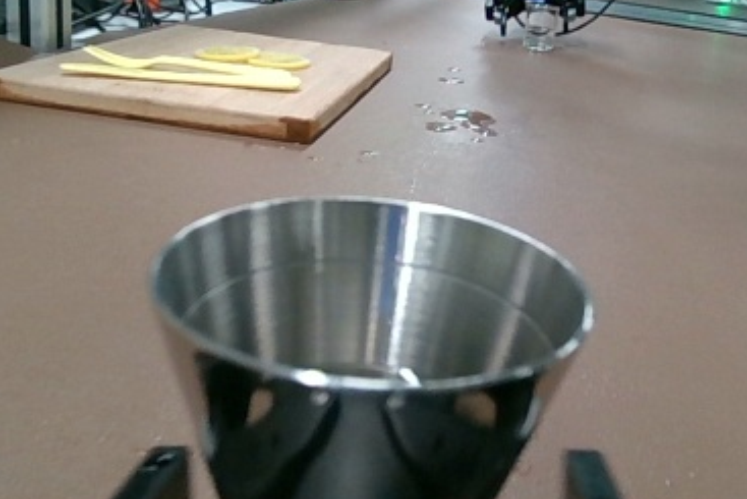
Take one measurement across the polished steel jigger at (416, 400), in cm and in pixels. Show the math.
Actual size ≈ 4.1 cm
Opposite edges: (207, 470), (578, 347)
Size in the image = √((578 - 207)² + (470 - 347)²) = 391 px
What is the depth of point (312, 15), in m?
1.187
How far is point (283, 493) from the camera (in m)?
0.077
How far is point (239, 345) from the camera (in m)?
0.100
